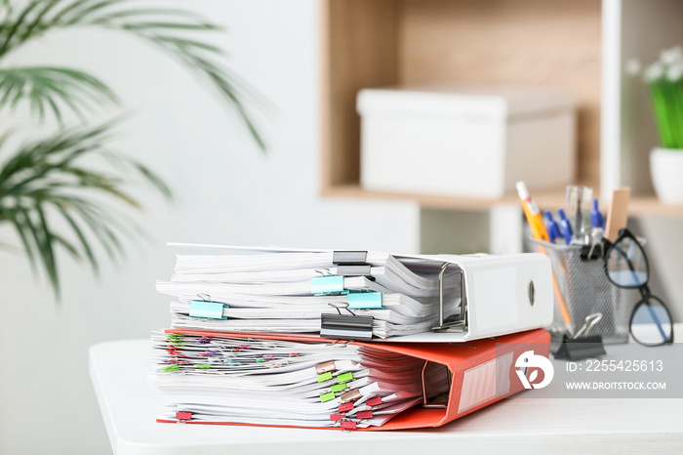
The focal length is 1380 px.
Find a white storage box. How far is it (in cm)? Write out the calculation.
Pixel: (464, 141)
Endpoints: (361, 141), (574, 139)
Span in the image = √((574 − 361)² + (141 − 139)²) = 213 px
True span ≈ 35.6 cm
Distance from the camera = focal length × true span ÷ span in the image = 1380 × 35.6 ÷ 213 = 230.6 cm
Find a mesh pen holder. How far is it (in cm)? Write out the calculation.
Pixel: (586, 293)
Endpoints: (535, 239), (627, 341)
Span in the image = √((627 − 535)² + (341 − 239)²) = 137 px
True span ≈ 14.1 cm
Distance from the camera = focal length × true span ÷ span in the image = 1380 × 14.1 ÷ 137 = 142.0 cm
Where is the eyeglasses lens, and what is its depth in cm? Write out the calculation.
Pixel: (626, 264)
Endpoints: (622, 239), (632, 286)
Span in the image = √((632 − 622)² + (286 − 239)²) = 48 px
True span ≈ 5.0 cm
Distance from the camera = focal length × true span ÷ span in the image = 1380 × 5.0 ÷ 48 = 143.8 cm
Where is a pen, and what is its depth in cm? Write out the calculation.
Pixel: (543, 236)
Endpoints: (520, 182), (573, 334)
Span in the image = √((573 − 520)² + (334 − 182)²) = 161 px
True span ≈ 16.8 cm
Distance from the camera = focal length × true span ÷ span in the image = 1380 × 16.8 ÷ 161 = 144.0 cm
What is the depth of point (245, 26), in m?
2.946
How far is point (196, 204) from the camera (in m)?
3.017
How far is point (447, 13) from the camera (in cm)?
256.5
